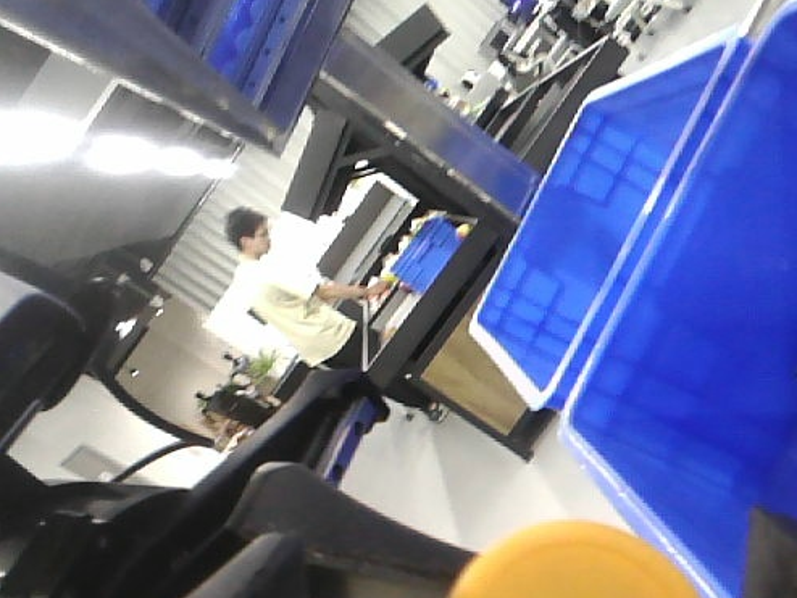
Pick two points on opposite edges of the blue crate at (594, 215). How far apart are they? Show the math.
Actual size ≈ 32.2 cm
Edge pixels: (508, 378), (677, 55)
Size in the image = √((677 − 508)² + (378 − 55)²) = 365 px
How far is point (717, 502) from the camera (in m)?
0.558
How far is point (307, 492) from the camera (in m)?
0.185
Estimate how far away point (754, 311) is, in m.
0.558
